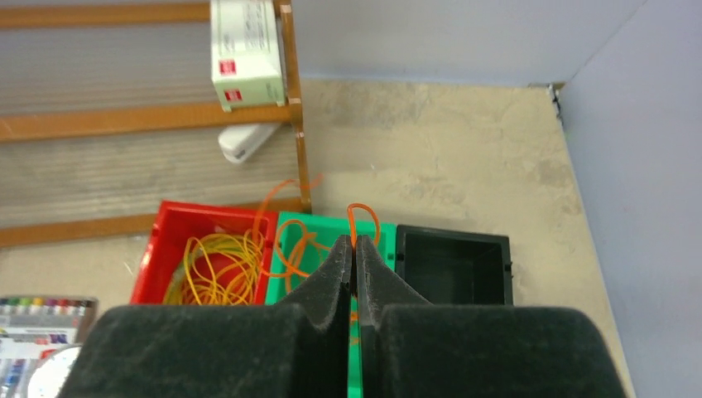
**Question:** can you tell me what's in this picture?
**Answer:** a dark gripper holds an orange loop above red, green and black bins, with yellow and orange strands in some of them, a wooden-framed shelf with a white box to the upper left, and pale walls around.

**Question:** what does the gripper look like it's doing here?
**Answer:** it seems to be sorting stringy bands, holding an orange one over the bins.

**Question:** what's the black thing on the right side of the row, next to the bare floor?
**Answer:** it's an empty black plastic bin.

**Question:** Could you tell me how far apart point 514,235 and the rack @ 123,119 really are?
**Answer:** 44.9 cm.

